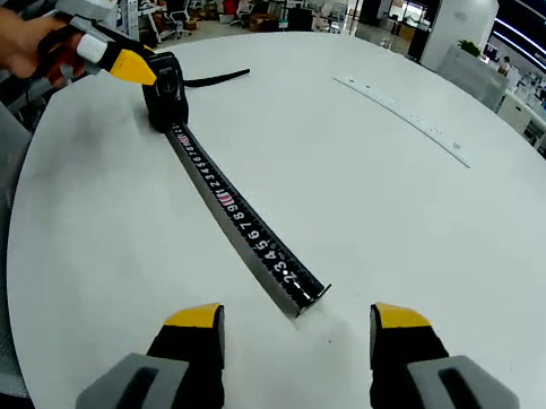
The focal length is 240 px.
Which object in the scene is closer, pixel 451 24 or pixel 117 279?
pixel 117 279

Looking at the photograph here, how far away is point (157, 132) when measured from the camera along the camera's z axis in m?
0.25

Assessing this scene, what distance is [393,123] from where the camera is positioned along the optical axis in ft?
1.02

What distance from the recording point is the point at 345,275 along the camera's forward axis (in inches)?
6.35

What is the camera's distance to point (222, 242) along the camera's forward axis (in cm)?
17.3

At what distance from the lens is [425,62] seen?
3.67 meters

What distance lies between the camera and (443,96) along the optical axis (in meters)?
0.47

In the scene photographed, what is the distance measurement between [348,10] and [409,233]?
6.15 m

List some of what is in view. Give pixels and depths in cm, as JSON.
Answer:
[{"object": "black numbered blade", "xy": [239, 218], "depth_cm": 17.5}]

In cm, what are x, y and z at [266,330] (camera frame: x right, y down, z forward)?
(-0.6, 7.8, 13.4)

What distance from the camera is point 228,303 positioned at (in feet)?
0.47

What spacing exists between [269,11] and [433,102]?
4.87m

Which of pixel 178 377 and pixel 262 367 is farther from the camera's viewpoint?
pixel 262 367

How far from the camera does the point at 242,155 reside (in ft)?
0.77

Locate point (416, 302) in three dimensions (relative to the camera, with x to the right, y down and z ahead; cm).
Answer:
(10.6, 7.6, 14.6)

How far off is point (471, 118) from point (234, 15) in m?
5.21

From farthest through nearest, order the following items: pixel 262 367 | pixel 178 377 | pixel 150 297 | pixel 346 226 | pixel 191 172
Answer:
pixel 191 172, pixel 346 226, pixel 150 297, pixel 262 367, pixel 178 377

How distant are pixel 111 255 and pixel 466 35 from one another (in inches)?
227.59
